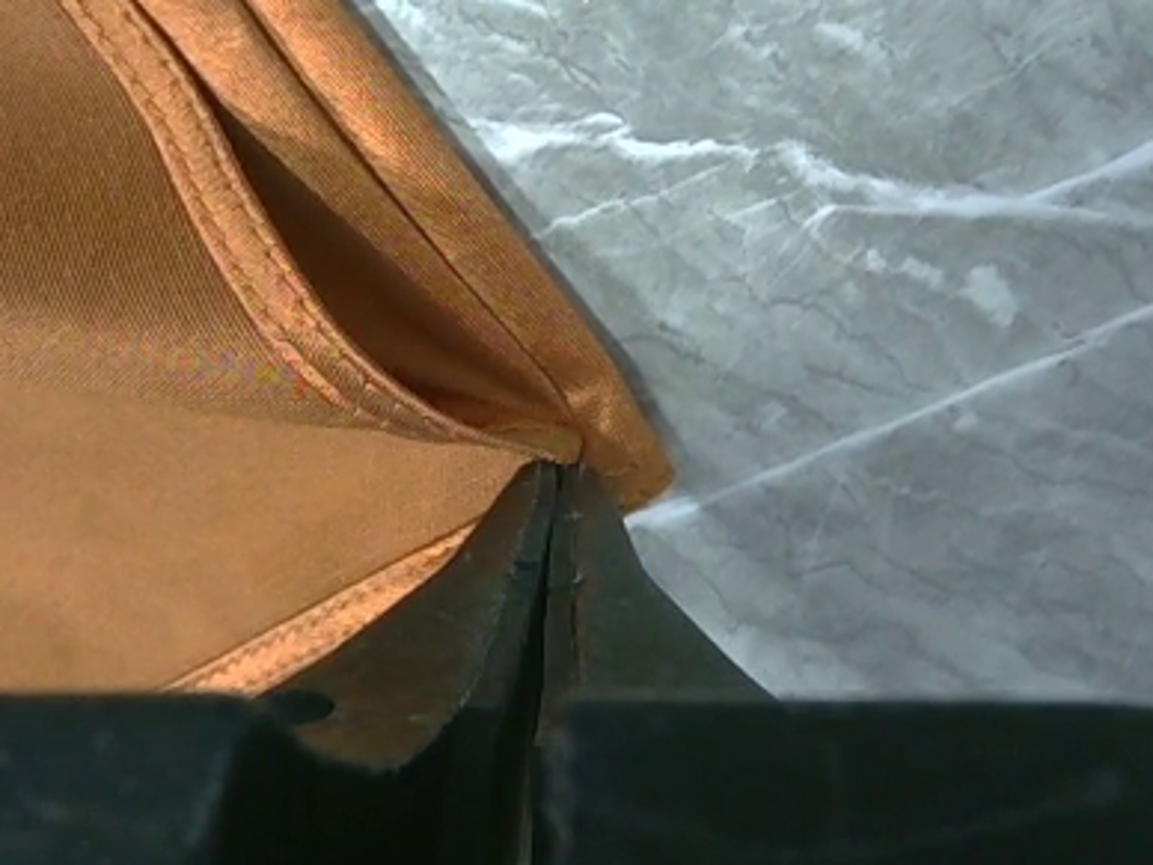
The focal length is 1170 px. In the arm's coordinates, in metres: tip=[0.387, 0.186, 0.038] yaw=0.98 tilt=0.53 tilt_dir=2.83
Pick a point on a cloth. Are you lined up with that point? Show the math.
Cloth: pixel (90, 340)
Where the gripper would land: (584, 432)
Gap right in the picture ≈ -0.074 m
Gap up in the picture ≈ 0.010 m
Picture right, in the arm's axes = (cos(yaw), sin(yaw)) = (cos(0.98), sin(0.98)) = (0.557, 0.830)
Picture up, in the arm's axes = (-sin(yaw), cos(yaw)) = (-0.830, 0.557)
Move = gap right · picture right + gap up · picture up = -0.074 · (0.557, 0.830) + 0.010 · (-0.830, 0.557) = (-0.050, -0.056) m
Goal = tip + move = (0.387, 0.186) + (-0.050, -0.056) = (0.337, 0.130) m
Distance to move = √((-0.050)² + (-0.056)²) = 0.075 m
Lined up (within 0.02 m)? 0.075 ≥ 0.02, so no
